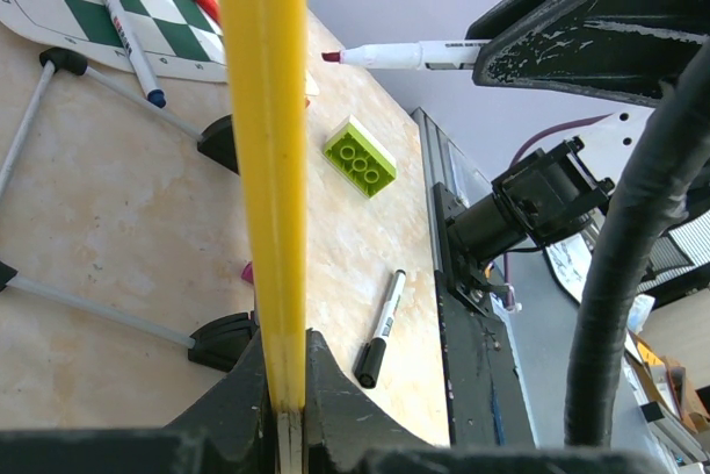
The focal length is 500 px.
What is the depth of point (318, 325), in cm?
31.9
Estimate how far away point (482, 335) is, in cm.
48.6
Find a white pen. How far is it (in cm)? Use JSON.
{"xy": [379, 329], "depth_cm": 35.5}
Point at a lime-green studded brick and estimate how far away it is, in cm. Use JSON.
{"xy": [359, 155], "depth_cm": 46.1}
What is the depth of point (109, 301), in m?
0.220
